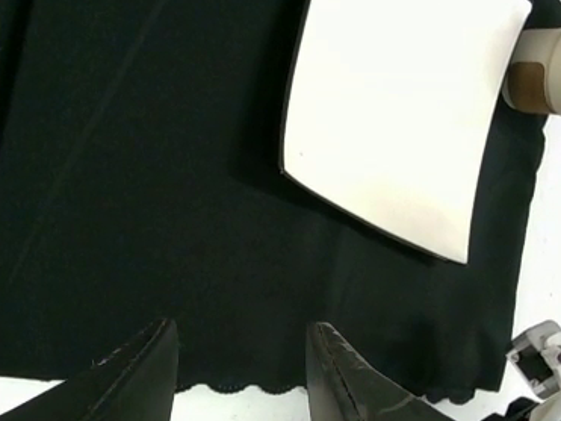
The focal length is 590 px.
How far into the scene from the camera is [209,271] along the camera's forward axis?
0.302m

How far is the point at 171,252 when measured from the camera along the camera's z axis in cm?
28.6

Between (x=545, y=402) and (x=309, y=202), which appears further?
(x=545, y=402)

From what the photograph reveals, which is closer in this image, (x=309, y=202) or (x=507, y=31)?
(x=309, y=202)

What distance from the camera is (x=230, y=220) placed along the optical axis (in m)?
0.309

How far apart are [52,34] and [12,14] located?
0.61 inches

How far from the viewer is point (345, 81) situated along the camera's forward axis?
1.102ft

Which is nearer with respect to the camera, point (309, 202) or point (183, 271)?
point (183, 271)

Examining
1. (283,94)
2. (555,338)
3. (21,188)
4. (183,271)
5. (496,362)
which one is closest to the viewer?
(21,188)

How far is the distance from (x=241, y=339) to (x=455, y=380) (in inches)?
9.14

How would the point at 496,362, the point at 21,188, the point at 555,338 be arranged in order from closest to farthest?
the point at 21,188, the point at 555,338, the point at 496,362

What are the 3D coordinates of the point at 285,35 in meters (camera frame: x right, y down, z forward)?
(0.002, -0.093, 0.325)

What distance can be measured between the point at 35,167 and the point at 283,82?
0.473ft

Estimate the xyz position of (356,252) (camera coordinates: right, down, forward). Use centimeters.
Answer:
(4.8, 2.7, 37.8)

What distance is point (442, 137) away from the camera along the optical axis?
0.412 metres

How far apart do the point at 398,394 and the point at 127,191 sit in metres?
0.199

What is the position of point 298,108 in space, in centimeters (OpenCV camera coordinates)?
(0.9, -5.2, 31.0)

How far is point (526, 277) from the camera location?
22.83 inches

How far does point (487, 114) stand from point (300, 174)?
0.209 meters

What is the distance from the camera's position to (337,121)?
0.333 metres

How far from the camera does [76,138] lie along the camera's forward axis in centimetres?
24.8

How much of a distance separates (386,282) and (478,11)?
0.203 m

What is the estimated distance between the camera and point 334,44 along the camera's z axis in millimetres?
328
